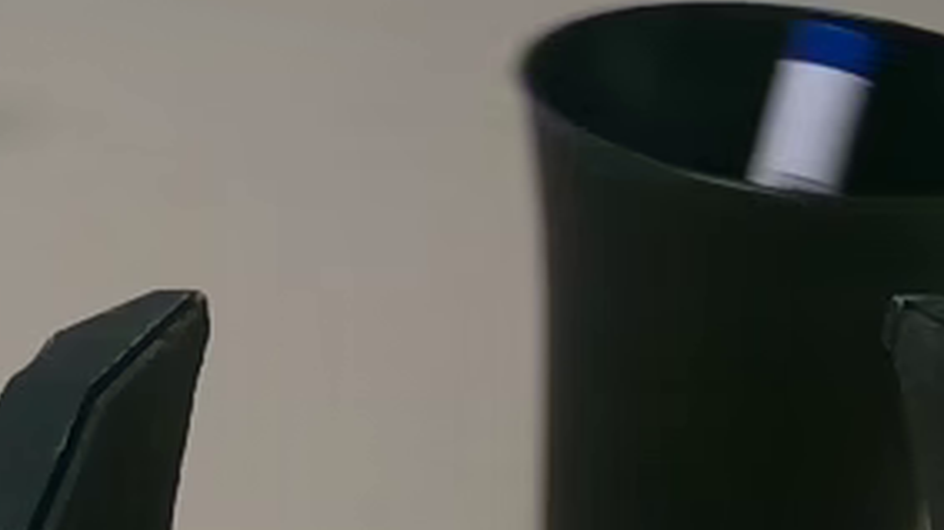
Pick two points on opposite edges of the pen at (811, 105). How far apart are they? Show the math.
Physical size ≈ 1.6 cm
Endpoints: (767, 93), (860, 120)
Apparent size = sqrt((860 - 767)^2 + (120 - 93)^2) = 97 px
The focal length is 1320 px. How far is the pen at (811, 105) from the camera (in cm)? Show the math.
Depth = focal length * physical size / apparent size = 1320 * 1.6 / 97 = 21.8 cm
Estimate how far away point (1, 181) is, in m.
0.434
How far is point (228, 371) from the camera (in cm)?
33.5
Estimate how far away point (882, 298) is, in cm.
17.3
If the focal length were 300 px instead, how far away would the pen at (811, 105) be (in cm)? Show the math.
Depth = focal length * physical size / apparent size = 300 * 1.6 / 97 = 4.9 cm
